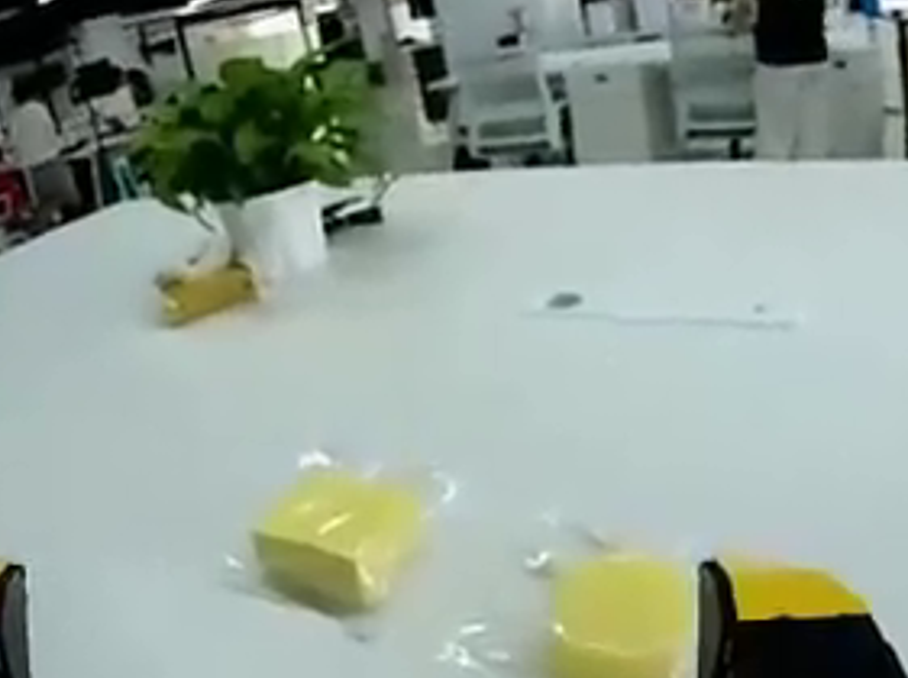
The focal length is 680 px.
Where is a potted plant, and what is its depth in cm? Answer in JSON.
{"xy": [237, 153], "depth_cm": 84.6}
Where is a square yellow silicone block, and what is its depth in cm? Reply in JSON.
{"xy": [337, 540], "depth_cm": 38.0}
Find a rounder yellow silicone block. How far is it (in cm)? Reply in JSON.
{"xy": [625, 615], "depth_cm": 27.9}
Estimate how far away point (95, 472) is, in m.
0.583
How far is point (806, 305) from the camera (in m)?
0.563
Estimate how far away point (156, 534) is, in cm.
48.1
